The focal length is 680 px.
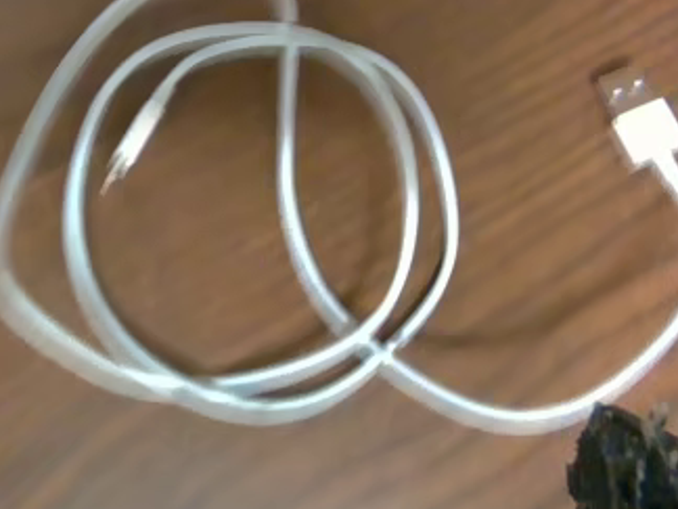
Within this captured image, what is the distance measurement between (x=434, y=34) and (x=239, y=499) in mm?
140

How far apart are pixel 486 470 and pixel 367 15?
131 mm

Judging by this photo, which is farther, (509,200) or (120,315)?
(509,200)

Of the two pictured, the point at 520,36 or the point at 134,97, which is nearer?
the point at 134,97

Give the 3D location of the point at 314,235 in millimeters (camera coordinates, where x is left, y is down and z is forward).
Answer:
(7, -5, 190)

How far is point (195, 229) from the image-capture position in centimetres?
18.4

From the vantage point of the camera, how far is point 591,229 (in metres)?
0.20

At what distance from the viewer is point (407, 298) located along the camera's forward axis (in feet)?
0.64

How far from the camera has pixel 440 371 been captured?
0.20 m

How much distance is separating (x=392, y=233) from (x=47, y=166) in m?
0.10

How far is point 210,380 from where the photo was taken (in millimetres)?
184

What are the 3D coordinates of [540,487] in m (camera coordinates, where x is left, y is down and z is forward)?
(-0.054, 0.064, 0.200)

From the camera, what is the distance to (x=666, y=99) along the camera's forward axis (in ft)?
0.69

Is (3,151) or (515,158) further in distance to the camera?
(515,158)

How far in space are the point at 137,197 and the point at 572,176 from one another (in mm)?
122

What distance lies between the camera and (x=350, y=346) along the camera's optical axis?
191 millimetres

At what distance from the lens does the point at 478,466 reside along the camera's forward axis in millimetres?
197

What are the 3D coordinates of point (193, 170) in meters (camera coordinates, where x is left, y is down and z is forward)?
(0.041, -0.023, 0.185)

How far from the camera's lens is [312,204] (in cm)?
19.0

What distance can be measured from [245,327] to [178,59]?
77 mm

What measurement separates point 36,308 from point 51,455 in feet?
0.13
